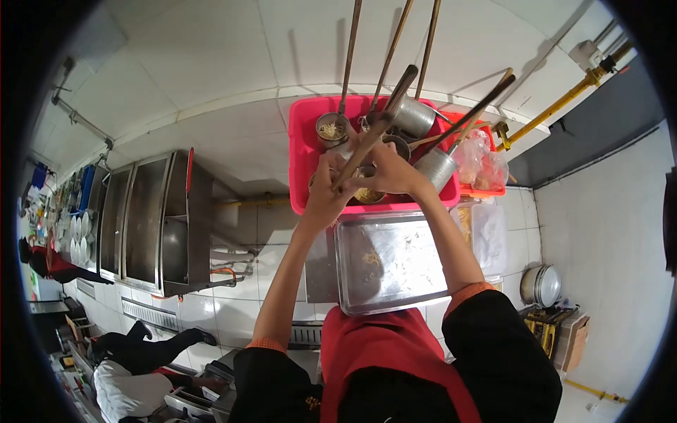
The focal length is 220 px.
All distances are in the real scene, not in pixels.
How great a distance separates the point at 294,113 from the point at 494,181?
0.69 metres

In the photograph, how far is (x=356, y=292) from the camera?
625 millimetres

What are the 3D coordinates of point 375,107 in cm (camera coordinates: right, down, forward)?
(7.4, -34.0, 57.5)

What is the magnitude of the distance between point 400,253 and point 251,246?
1210 millimetres

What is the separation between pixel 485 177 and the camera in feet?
2.10

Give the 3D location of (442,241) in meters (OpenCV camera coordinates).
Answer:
(0.168, 0.035, 0.368)

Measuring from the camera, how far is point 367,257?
0.65 metres

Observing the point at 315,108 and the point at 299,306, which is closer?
the point at 315,108

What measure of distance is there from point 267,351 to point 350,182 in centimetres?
48.1

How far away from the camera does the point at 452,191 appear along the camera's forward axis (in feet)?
1.87

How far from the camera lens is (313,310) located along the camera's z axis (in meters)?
1.44

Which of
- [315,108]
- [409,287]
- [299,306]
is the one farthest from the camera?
[299,306]

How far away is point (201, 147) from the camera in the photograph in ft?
2.46

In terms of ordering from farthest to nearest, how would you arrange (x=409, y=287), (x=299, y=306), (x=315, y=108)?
1. (x=299, y=306)
2. (x=409, y=287)
3. (x=315, y=108)

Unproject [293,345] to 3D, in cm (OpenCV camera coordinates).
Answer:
(-43.6, 95.0, 143.1)

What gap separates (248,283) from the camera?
1.44 metres

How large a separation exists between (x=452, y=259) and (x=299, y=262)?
0.27 m

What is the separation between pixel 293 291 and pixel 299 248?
8.3 cm

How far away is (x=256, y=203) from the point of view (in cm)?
149.3

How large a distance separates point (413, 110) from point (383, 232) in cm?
37.3

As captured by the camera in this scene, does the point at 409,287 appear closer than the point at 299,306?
Yes

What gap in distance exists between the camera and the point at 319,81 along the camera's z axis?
1.850 ft
